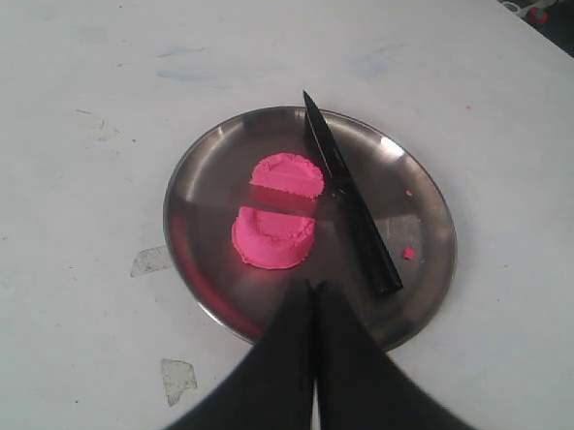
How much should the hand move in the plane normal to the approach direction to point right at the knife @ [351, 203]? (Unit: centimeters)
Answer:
3.8 centimeters right; 10.0 centimeters down.
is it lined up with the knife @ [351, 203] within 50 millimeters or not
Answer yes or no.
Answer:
no
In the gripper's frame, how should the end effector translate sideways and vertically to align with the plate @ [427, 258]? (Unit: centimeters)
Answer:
10.4 centimeters right; 13.8 centimeters down.
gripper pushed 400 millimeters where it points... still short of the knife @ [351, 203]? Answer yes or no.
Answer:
no
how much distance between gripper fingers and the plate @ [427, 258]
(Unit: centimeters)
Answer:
32.9 centimeters.
